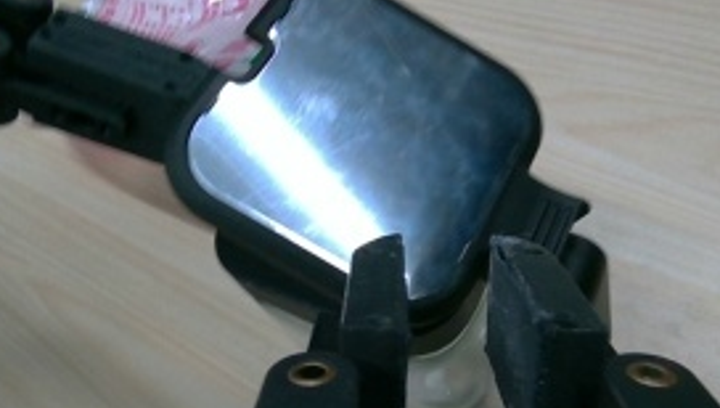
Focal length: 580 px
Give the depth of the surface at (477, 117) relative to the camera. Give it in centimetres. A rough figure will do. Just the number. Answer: 13
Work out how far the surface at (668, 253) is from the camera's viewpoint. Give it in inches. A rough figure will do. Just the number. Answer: 8
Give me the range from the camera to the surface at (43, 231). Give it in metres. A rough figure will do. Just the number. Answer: 0.30
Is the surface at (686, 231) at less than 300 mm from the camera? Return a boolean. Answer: True
